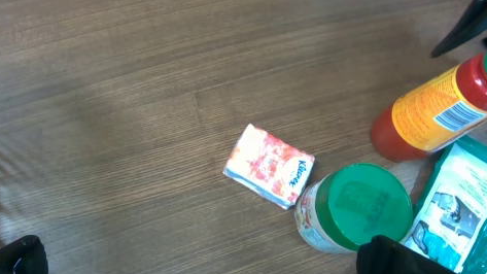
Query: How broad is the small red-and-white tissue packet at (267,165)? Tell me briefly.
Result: I'd estimate 74 millimetres.
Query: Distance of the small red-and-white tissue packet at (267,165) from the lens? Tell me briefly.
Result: It's about 316 millimetres away.
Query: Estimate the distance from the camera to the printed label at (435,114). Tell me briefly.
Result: It's about 277 millimetres away.
